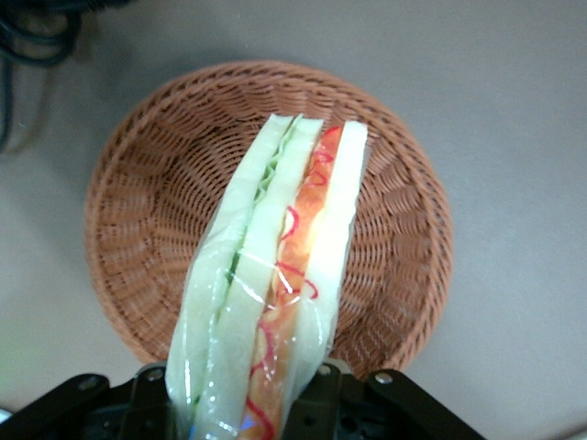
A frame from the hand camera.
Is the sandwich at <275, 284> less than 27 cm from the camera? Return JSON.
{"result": true}

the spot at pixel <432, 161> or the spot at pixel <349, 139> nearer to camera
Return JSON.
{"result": "spot at pixel <349, 139>"}

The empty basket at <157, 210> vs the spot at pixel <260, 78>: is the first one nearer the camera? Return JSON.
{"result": false}

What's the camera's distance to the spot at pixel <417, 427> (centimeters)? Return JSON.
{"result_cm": 8.9}

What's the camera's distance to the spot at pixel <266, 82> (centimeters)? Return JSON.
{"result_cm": 25.2}

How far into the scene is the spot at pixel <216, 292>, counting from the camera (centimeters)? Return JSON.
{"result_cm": 11.1}

